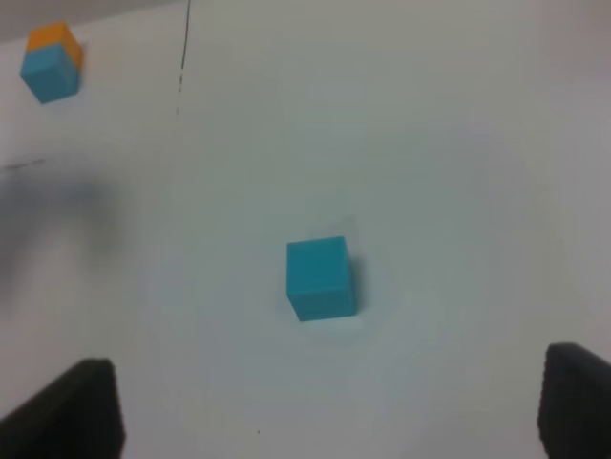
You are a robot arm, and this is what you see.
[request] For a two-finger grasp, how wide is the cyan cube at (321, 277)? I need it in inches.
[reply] 1.7 inches
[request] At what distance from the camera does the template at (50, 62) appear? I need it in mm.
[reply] 582 millimetres
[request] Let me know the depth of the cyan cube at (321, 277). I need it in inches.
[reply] 14.7 inches
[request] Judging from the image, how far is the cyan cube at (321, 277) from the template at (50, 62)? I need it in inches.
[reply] 15.3 inches
